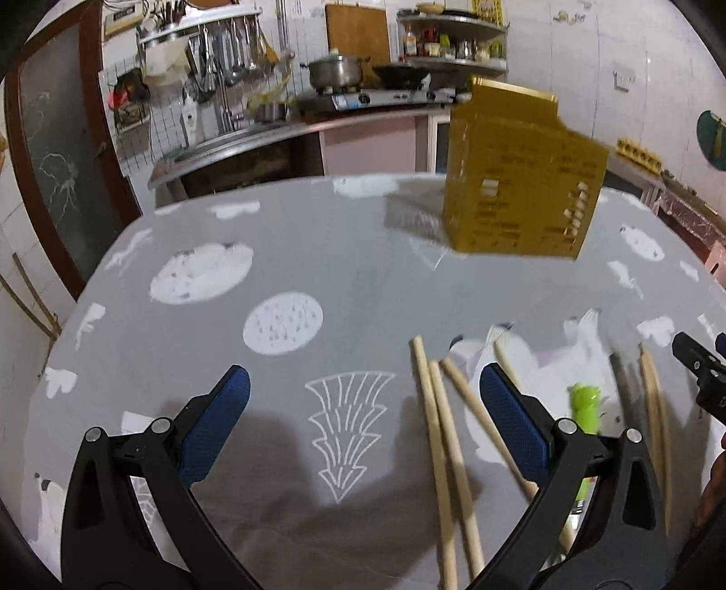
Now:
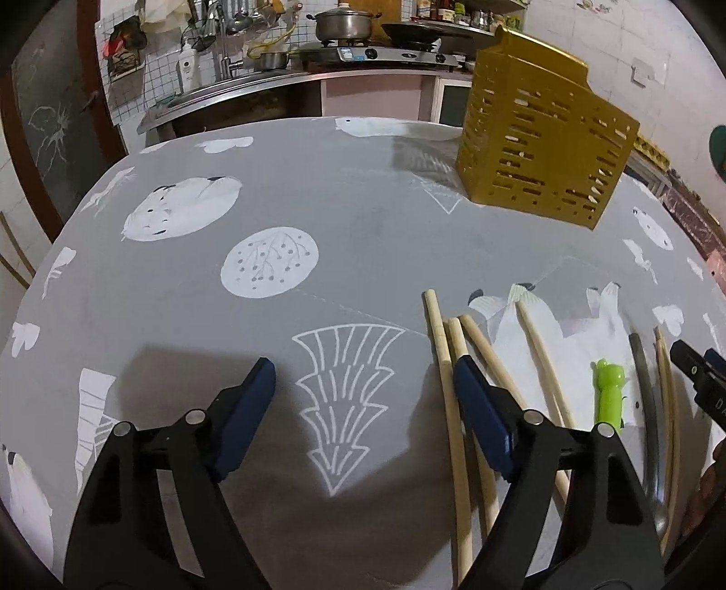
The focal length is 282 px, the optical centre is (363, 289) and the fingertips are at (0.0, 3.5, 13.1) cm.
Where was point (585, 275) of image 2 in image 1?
[564, 307]
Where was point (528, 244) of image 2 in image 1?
[508, 286]
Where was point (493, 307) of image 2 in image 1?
[472, 348]
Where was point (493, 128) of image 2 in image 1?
[468, 184]
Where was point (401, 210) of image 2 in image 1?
[392, 270]
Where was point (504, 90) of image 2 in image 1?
[475, 147]
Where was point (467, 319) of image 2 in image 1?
[447, 362]
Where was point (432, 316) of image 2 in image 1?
[418, 359]
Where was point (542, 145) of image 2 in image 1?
[514, 192]
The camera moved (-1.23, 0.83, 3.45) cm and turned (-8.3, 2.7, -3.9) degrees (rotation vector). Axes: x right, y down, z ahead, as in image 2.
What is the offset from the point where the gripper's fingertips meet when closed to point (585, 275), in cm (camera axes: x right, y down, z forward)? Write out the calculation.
Match in image 1: (564, 307)
Lens distortion: too large to triangulate
Depth: about 16.9 cm
Right of the camera: about 17.4 cm
Down from the camera: about -1.1 cm
Offset = (right, down, depth) - fingertips = (17.4, -1.1, 16.9) - (0.0, 3.5, 13.1) = (17.4, -4.6, 3.8) cm
Between the fingers? no
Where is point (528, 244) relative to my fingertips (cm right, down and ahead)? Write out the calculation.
Match in image 1: (508, 286)
Lens distortion: too large to triangulate
Depth: about 18.7 cm
Right of the camera: about 12.7 cm
Down from the camera: about -3.5 cm
Offset = (right, down, depth) - fingertips = (12.7, -3.5, 18.7) - (0.0, 3.5, 13.1) = (12.7, -7.0, 5.6) cm
Between the fingers? no
